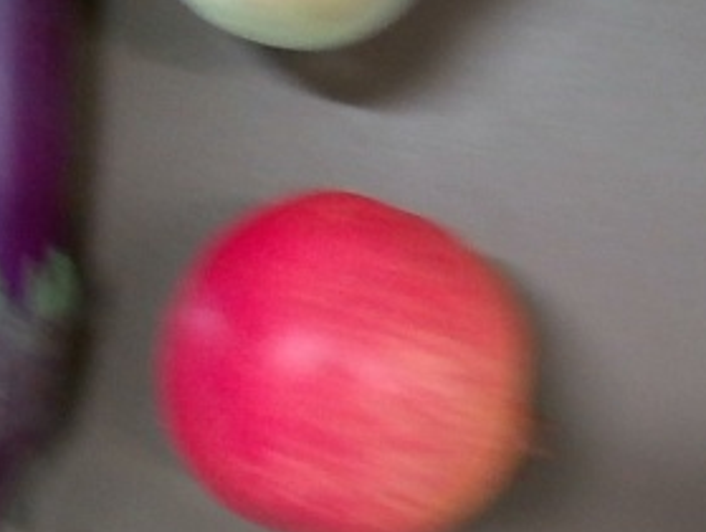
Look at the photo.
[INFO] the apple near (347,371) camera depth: 0.188 m
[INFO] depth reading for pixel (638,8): 0.242 m
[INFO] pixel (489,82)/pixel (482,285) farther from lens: pixel (489,82)
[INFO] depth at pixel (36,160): 0.255 m
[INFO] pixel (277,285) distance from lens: 0.192 m
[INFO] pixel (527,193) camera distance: 0.249 m
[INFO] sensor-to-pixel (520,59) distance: 0.249 m
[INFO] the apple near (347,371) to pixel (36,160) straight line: 0.111 m
